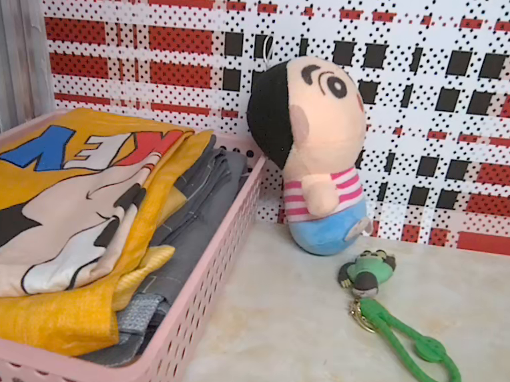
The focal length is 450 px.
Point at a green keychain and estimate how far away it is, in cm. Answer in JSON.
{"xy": [362, 275], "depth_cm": 39.0}
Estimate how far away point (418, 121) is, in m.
0.476
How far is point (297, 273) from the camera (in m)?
0.422
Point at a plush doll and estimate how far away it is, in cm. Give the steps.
Location: (305, 99)
Opposite edges: (285, 62), (354, 238)
Apparent span = √((354 − 285)² + (238 − 62)²) = 189 px
Physical span ≈ 16.1 cm
Depth = focal length × physical span / apparent span = 450 × 16.1 / 189 = 38.3 cm
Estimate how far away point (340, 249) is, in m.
0.434
